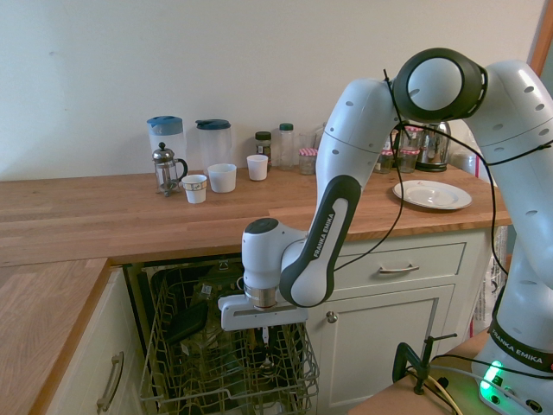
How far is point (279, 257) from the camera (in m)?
0.71
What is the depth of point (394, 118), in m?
0.58
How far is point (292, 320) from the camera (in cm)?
79.0
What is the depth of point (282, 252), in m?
0.71
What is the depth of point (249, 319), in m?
0.77
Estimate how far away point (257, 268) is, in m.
0.70
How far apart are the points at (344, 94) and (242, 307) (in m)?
0.48
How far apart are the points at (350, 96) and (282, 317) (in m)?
0.49
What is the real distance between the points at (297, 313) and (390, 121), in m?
0.46
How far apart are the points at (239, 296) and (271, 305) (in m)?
0.07
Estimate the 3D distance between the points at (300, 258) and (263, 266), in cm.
11.1
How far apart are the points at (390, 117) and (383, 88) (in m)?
0.05
